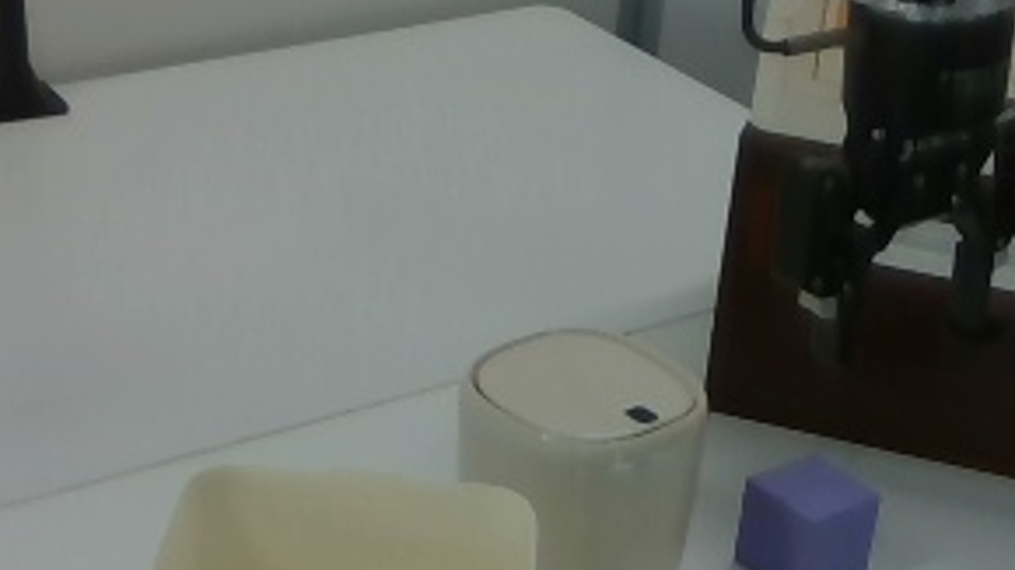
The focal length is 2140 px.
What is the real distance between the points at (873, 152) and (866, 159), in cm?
0.4
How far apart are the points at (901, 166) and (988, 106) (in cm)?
4.8
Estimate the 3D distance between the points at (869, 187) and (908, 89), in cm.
5.1
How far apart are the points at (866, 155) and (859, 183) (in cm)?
1.4
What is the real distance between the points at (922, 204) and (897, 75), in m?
0.075
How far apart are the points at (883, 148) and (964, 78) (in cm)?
4.9
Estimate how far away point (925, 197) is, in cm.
97.8
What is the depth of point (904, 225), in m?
0.981
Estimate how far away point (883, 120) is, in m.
0.938
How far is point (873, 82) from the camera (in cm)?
93.4
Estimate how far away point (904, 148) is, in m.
0.958
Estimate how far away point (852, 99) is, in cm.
94.9
